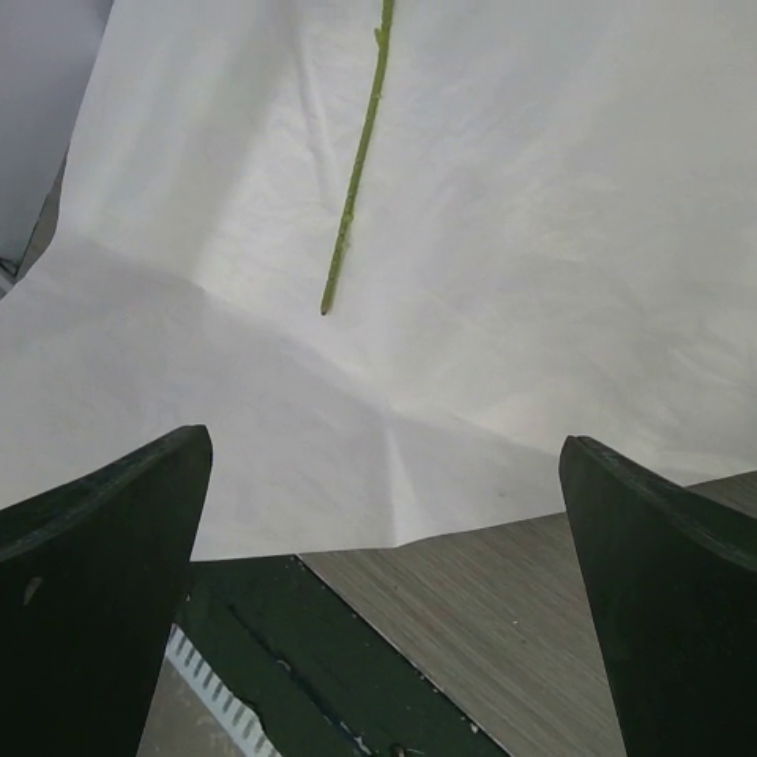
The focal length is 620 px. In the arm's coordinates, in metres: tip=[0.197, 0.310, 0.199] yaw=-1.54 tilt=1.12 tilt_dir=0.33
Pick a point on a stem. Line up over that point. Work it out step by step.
Stem: pixel (382, 32)
Going straight down, the gripper lands at: (582, 467)
Gap right in the picture ~ -0.112 m
Gap up in the picture ~ 0.276 m
Picture right, in the arm's axes = (cos(yaw), sin(yaw)) = (cos(-1.54), sin(-1.54)) = (0.031, -1.000)
Picture up, in the arm's axes = (-sin(yaw), cos(yaw)) = (1.000, 0.031)
Move = gap right * picture right + gap up * picture up = -0.112 * (0.031, -1.000) + 0.276 * (1.000, 0.031) = (0.273, 0.121) m
Goal = tip + move = (0.197, 0.310) + (0.273, 0.121) = (0.470, 0.431) m
Length of the move = sqrt(0.273**2 + 0.121**2) = 0.299 m
Already lined up (within 0.02 m)? 0.299 >= 0.02, so no
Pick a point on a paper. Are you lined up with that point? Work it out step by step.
Paper: pixel (623, 227)
Going straight down, the gripper lands at: (582, 467)
Gap right in the picture ~ 0.027 m
Gap up in the picture ~ 0.117 m
Picture right, in the arm's axes = (cos(yaw), sin(yaw)) = (cos(-1.54), sin(-1.54)) = (0.031, -1.000)
Picture up, in the arm's axes = (-sin(yaw), cos(yaw)) = (1.000, 0.031)
Move = gap right * picture right + gap up * picture up = 0.027 * (0.031, -1.000) + 0.117 * (1.000, 0.031) = (0.118, -0.023) m
Goal = tip + move = (0.197, 0.310) + (0.118, -0.023) = (0.315, 0.287) m
Length of the move = sqrt(0.118**2 + (-0.023)**2) = 0.120 m
Lined up (within 0.02 m)? 0.120 >= 0.02, so no
